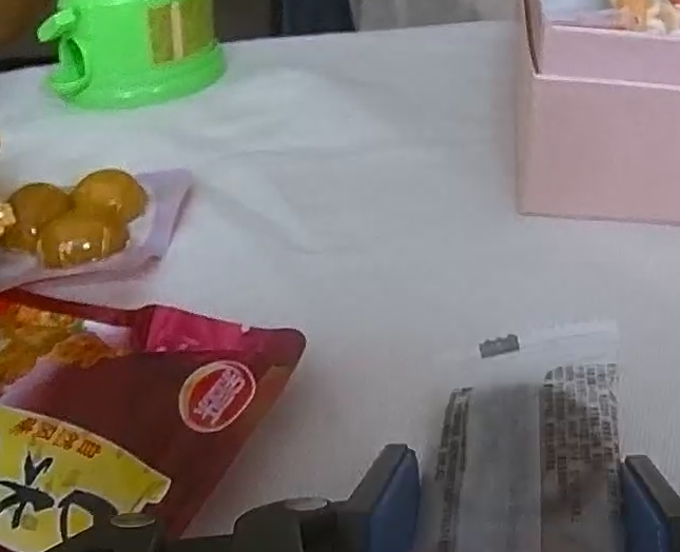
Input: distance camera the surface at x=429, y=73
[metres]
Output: 0.369 metres, roughly.
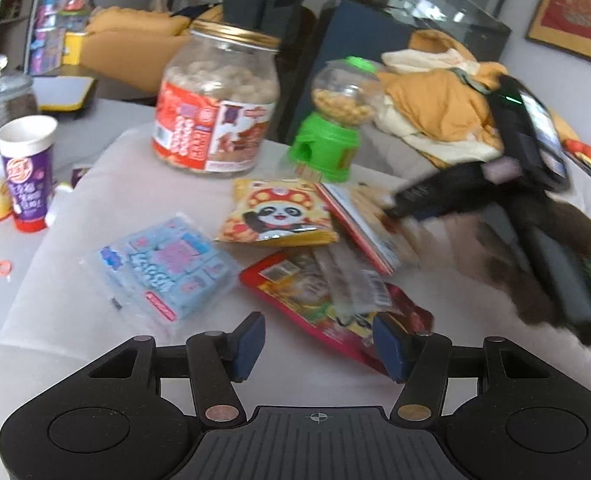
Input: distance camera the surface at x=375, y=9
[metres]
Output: 1.221 metres, roughly.
